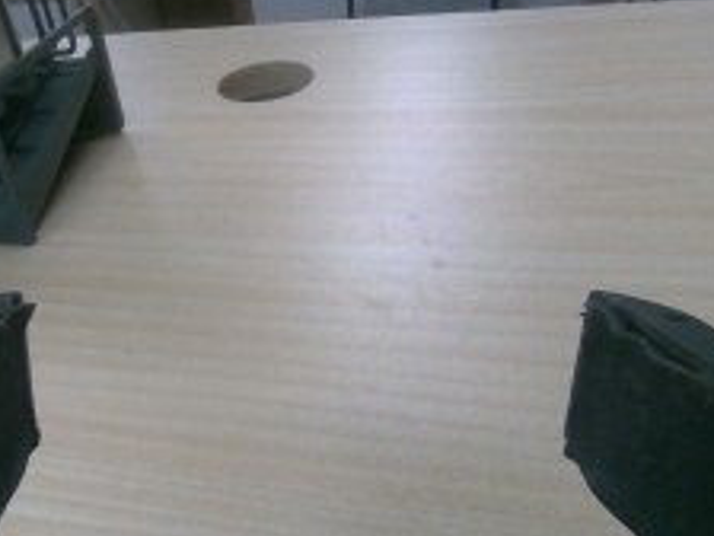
(1) Which is more close to camera, the surface at (594, 374) or the surface at (553, 534)?
Solution: surface at (594, 374)
(2) Next: the surface at (68, 231) or the surface at (186, 425), which is closer to the camera?
Solution: surface at (186, 425)
(3) Assess if the surface at (154, 515) is at a larger distance from the camera than the surface at (84, 189).
Solution: No.
(4) From where this photo was taken, how far away is the surface at (492, 432), in cm?
Solution: 18.2
